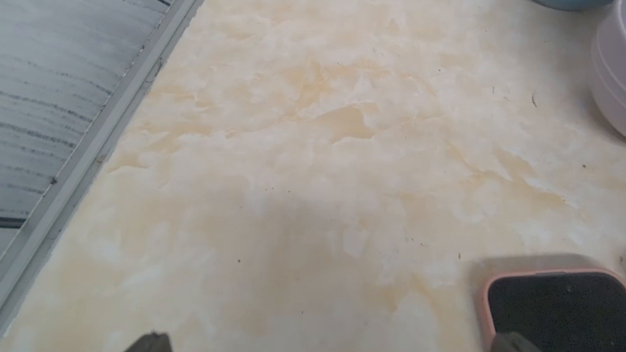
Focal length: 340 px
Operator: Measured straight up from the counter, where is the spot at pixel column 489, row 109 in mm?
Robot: Measured up from the counter, the spot at pixel column 489, row 109 is at 0 mm.
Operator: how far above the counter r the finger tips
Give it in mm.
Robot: The fingertips are 84 mm off the counter.
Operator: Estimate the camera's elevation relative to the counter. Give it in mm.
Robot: The lens's height over the counter is 191 mm.
